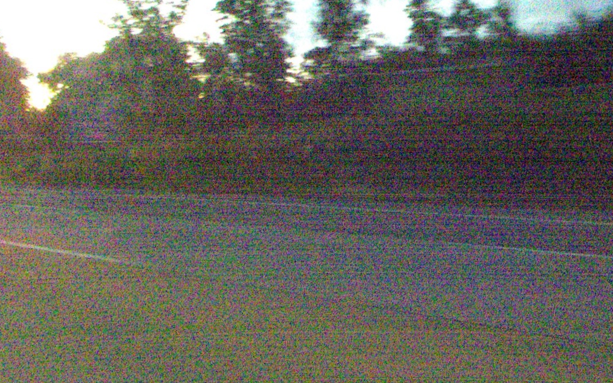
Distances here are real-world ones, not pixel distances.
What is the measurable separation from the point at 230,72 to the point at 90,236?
66094 millimetres

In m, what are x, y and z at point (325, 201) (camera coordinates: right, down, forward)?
(0.61, 0.30, 17.12)

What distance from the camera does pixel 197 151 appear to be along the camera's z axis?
31156 millimetres

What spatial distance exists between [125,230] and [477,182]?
467 inches

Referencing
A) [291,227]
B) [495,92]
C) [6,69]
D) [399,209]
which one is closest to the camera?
[291,227]

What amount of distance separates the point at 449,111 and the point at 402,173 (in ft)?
14.0

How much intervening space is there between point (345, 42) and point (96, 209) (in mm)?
65430

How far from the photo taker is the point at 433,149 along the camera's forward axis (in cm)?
2112

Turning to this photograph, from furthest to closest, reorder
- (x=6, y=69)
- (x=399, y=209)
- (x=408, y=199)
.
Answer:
(x=6, y=69), (x=408, y=199), (x=399, y=209)

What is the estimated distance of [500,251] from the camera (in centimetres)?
829

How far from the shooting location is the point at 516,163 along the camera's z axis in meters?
18.7

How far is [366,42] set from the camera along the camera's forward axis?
7776cm

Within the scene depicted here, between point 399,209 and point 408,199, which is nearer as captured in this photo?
point 399,209

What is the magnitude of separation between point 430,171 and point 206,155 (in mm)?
13848

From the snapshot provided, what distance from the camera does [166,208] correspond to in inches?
622

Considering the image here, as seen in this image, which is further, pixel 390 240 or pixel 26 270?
pixel 390 240

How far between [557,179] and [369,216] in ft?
25.3

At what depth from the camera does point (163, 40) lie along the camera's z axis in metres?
80.1

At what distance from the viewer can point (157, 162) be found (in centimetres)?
3206

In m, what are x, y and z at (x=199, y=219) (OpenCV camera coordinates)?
(-2.31, 0.57, 13.03)

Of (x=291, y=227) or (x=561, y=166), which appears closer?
(x=291, y=227)

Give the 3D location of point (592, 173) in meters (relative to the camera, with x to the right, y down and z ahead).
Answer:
(8.92, -0.49, 16.58)

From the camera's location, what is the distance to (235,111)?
6723 centimetres
